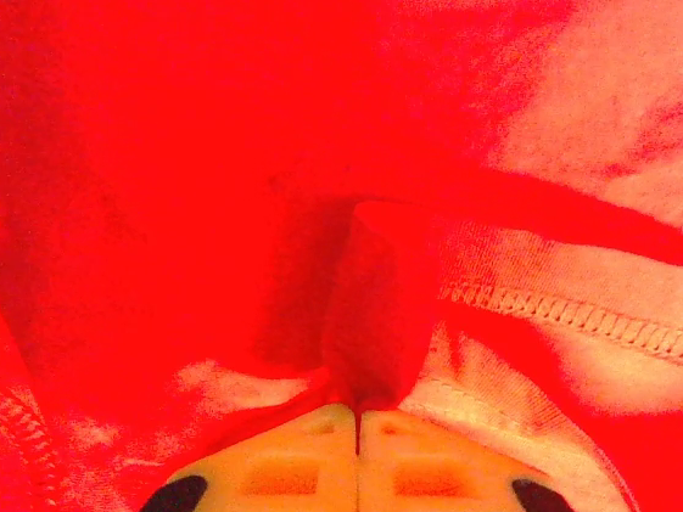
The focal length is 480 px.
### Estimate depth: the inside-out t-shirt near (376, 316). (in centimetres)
9.5 cm

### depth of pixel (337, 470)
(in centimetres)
6.6 cm

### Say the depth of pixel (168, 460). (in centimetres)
10.8 cm

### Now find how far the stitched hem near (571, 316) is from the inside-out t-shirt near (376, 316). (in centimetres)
4.0 cm

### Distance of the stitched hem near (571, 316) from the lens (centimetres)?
9.6 cm

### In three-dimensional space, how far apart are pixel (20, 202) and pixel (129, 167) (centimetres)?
2.7 cm

